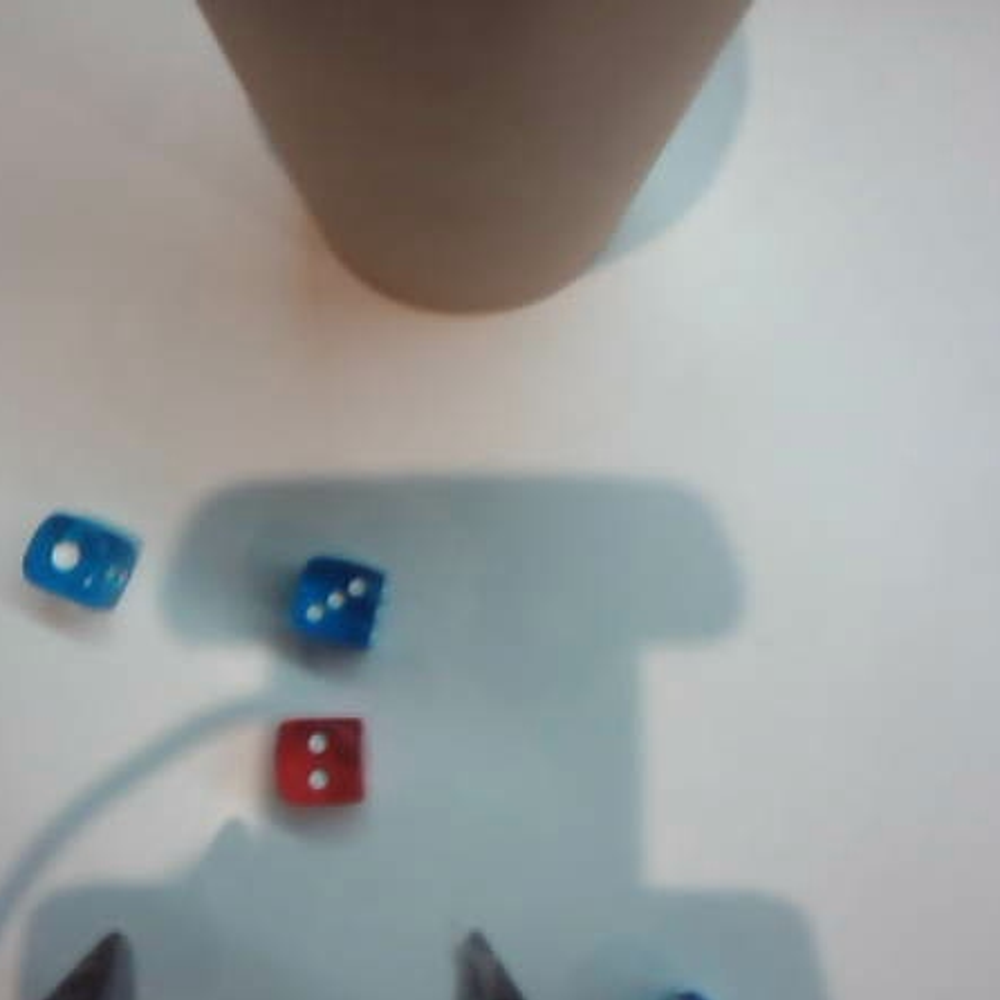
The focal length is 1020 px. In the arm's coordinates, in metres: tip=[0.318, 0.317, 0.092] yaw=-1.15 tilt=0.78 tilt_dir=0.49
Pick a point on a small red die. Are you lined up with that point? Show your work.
Small red die: at (319, 763)
Going straight down, the gripper lands at: (357, 875)
Offset right in the picture ≈ -0.004 m
Offset up in the picture ≈ 0.015 m
Picture right, in the arm's axes = (cos(yaw), sin(yaw)) = (cos(-1.15), sin(-1.15)) = (0.408, -0.913)
Picture up, in the arm's axes = (-sin(yaw), cos(yaw)) = (0.913, 0.408)
Move = offset right · picture right + offset up · picture up = -0.004 · (0.408, -0.913) + 0.015 · (0.913, 0.408) = (0.012, 0.010) m
Goal = tip + move = (0.318, 0.317) + (0.012, 0.010) = (0.330, 0.327) m
Length of the move = √(0.012² + 0.010²) = 0.016 m
Lined up (within 0.02 m)? 0.016 < 0.02, so yes
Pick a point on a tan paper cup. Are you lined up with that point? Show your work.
Tan paper cup: at (469, 135)
Going straight down, the gripper lands at: (357, 875)
Offset right in the picture ≈ 0.016 m
Offset up in the picture ≈ 0.077 m
Picture right, in the arm's axes = (cos(yaw), sin(yaw)) = (cos(-1.15), sin(-1.15)) = (0.408, -0.913)
Picture up, in the arm's axes = (-sin(yaw), cos(yaw)) = (0.913, 0.408)
Move = offset right · picture right + offset up · picture up = 0.016 · (0.408, -0.913) + 0.077 · (0.913, 0.408) = (0.077, 0.017) m
Goal = tip + move = (0.318, 0.317) + (0.077, 0.017) = (0.395, 0.334) m
Length of the move = √(0.077² + 0.017²) = 0.079 m
Lined up (within 0.02 m)? 0.079 ≥ 0.02, so no
